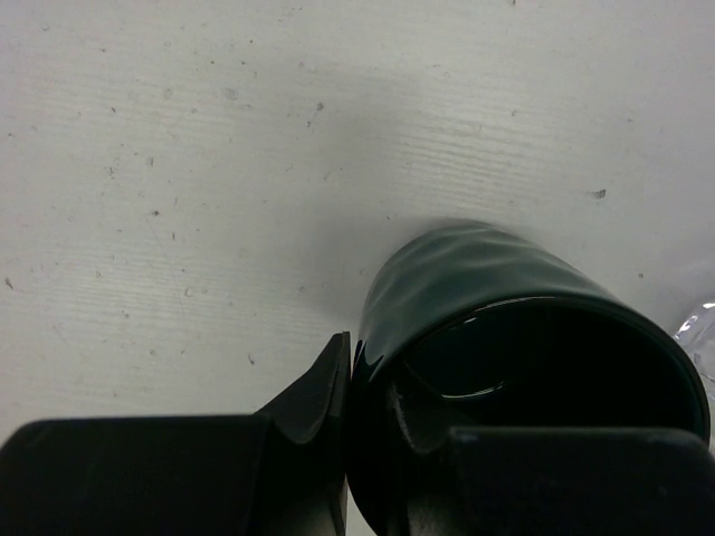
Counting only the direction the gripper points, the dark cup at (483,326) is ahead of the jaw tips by 1.4 centimeters.
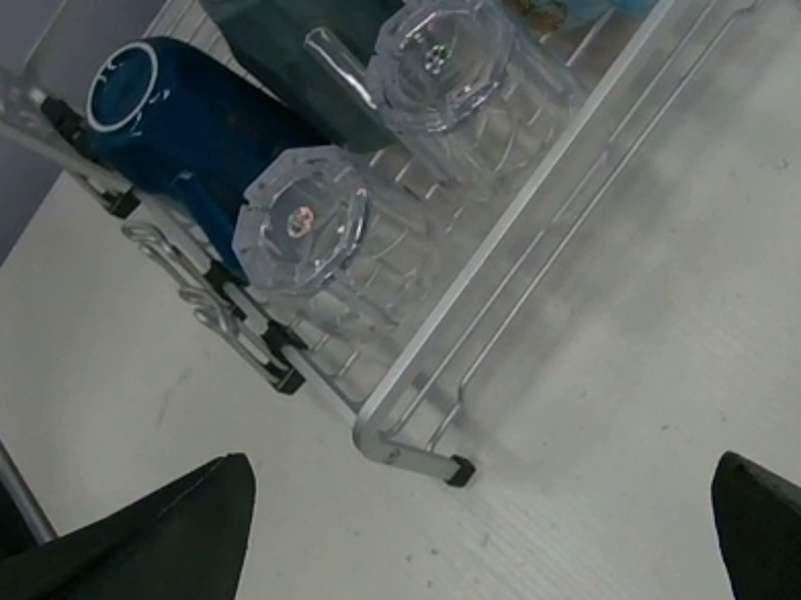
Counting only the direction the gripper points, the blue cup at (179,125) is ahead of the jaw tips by 23.3 centimeters.
